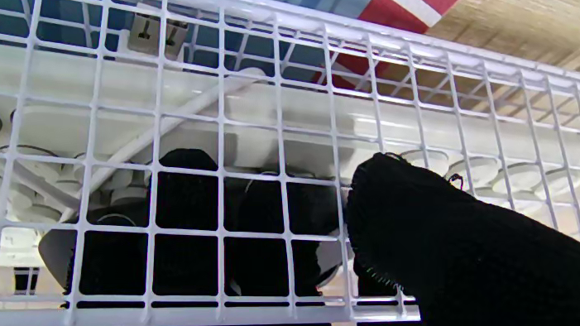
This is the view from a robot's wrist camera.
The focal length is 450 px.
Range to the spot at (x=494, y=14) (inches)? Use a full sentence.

Measured from the camera, the spot at (x=494, y=14) is 5.9 inches away.

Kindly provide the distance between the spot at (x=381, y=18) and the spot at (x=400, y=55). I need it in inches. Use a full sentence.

The spot at (x=381, y=18) and the spot at (x=400, y=55) sit about 0.5 inches from each other.

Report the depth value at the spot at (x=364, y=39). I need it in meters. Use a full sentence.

The range from the camera to the spot at (x=364, y=39) is 0.135 meters.

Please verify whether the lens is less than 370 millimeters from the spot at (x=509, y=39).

yep

